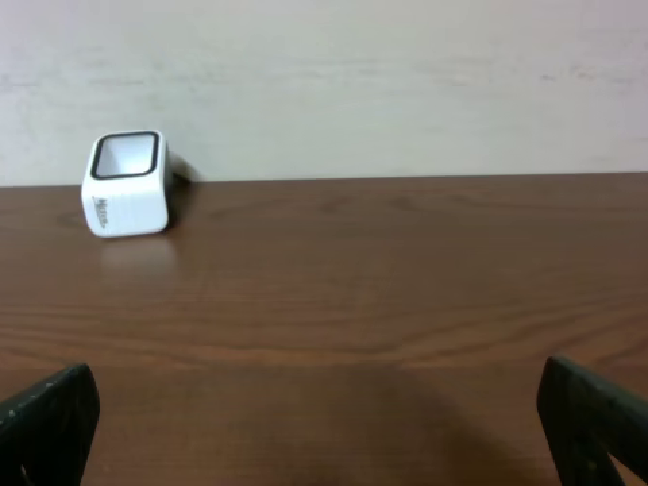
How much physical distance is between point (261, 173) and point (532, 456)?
1.519 ft

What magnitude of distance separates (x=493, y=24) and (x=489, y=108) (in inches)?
3.85

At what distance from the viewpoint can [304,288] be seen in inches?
15.82

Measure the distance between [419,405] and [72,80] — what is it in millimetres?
558

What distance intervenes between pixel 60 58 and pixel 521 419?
62.2cm

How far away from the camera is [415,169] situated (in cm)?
60.3

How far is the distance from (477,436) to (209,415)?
170 mm

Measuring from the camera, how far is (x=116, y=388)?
30.6cm

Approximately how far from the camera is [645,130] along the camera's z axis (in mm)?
579

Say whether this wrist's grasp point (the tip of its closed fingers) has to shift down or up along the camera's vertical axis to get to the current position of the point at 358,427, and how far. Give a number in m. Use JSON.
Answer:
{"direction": "down", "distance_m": 0.082}

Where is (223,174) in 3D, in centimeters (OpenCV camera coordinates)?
(-14.1, -9.5, 60.8)

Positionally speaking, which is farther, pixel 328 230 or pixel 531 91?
pixel 531 91

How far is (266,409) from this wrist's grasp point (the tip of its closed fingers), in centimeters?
21.2

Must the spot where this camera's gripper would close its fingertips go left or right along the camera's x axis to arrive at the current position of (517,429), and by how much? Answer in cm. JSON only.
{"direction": "right", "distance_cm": 12.3}

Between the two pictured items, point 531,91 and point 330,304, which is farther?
point 531,91

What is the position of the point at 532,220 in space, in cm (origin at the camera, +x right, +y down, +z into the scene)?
(23.5, -2.5, 49.9)

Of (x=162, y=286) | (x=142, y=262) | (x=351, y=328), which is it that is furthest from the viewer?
(x=142, y=262)

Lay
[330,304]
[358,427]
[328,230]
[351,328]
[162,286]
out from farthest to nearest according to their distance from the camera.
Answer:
[328,230]
[162,286]
[330,304]
[351,328]
[358,427]

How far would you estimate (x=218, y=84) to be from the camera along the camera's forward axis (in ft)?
1.790

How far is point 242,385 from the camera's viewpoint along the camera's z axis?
0.307 m

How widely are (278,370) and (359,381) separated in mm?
59

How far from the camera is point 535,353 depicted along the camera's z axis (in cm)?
32.8

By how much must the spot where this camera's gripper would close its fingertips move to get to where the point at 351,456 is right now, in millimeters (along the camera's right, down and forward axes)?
(19, 92, 165)

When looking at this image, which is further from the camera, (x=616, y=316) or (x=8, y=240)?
(x=8, y=240)

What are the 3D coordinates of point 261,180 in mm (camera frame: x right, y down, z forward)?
(-89, -88, 613)

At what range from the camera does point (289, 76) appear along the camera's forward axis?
1.772 ft

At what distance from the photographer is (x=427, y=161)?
59.8cm
